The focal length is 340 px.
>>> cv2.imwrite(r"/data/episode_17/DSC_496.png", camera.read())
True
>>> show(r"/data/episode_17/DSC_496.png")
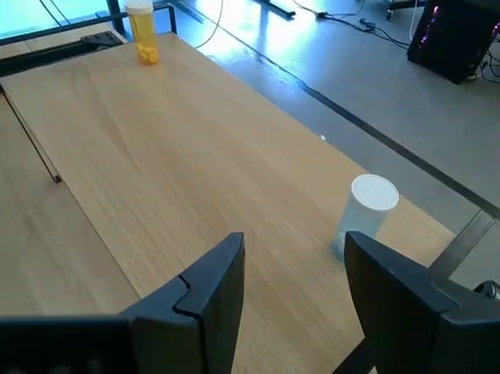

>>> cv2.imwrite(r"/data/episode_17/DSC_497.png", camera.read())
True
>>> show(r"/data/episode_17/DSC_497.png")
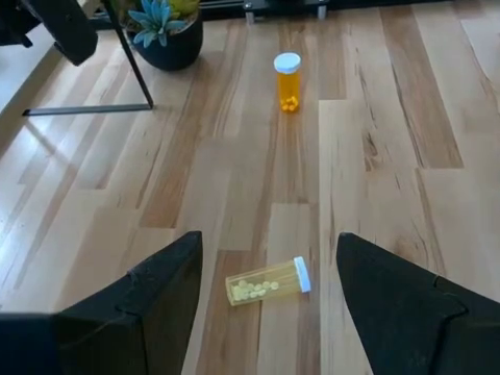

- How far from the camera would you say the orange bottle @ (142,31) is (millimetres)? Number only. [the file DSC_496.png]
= 342
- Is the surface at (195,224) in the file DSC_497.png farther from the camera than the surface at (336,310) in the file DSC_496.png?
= Yes.
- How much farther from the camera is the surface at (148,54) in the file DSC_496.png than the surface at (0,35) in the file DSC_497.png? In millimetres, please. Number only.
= 173
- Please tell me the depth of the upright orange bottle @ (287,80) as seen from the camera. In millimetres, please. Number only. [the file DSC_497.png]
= 359
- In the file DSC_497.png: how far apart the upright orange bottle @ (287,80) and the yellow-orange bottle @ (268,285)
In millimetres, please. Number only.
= 212
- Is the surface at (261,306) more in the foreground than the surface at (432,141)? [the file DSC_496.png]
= Yes.
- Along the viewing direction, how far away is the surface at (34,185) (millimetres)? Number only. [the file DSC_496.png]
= 441
